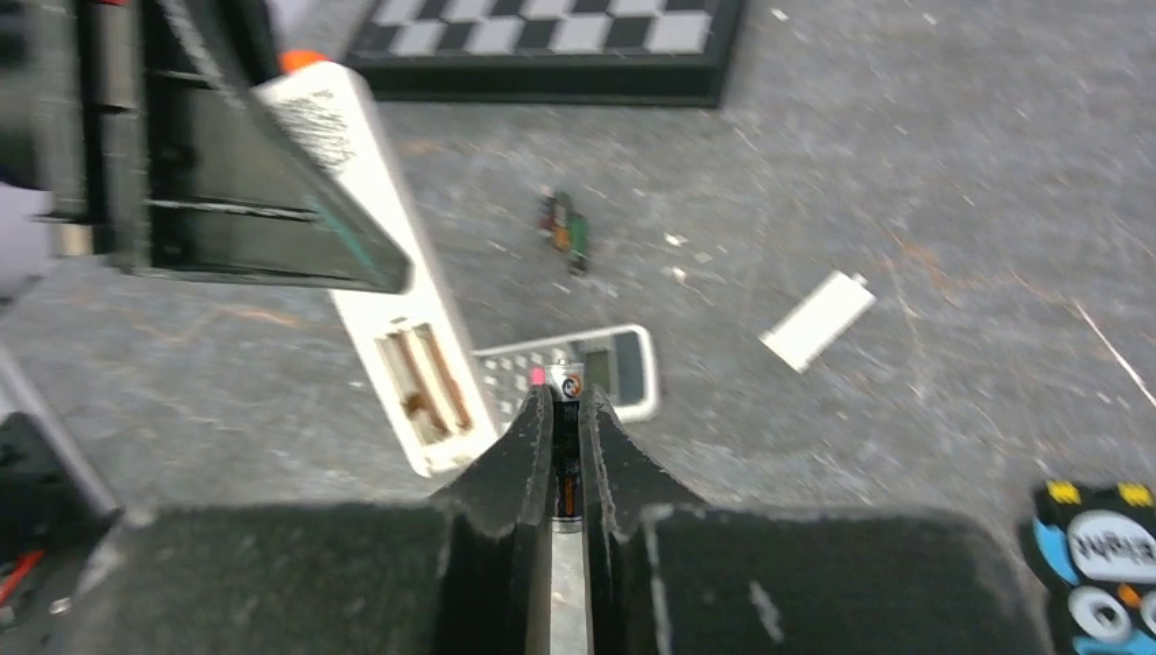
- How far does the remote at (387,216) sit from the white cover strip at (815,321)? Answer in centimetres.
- 23.5 centimetres
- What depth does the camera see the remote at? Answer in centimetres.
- 20.0 centimetres
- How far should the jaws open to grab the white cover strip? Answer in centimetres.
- 2.7 centimetres
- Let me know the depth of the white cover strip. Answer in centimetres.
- 32.5 centimetres
